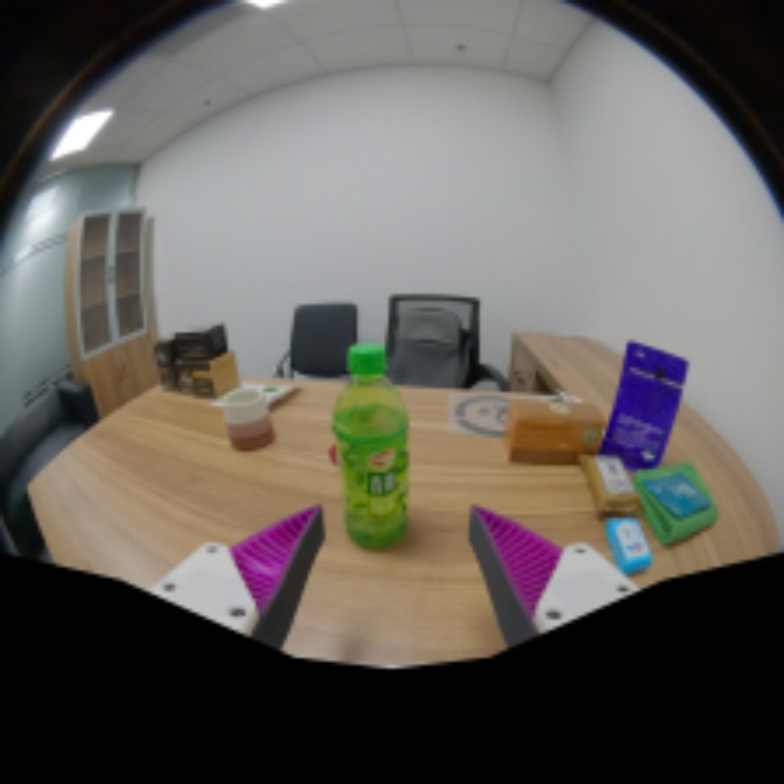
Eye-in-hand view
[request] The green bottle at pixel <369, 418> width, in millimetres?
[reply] My estimate is 54 mm.
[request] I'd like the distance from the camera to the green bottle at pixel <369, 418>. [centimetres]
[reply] Close to 23.2 cm.
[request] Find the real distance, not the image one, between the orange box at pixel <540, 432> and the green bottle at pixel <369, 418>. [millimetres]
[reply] That's roughly 282 mm.
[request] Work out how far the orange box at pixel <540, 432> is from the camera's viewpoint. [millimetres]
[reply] About 396 mm.
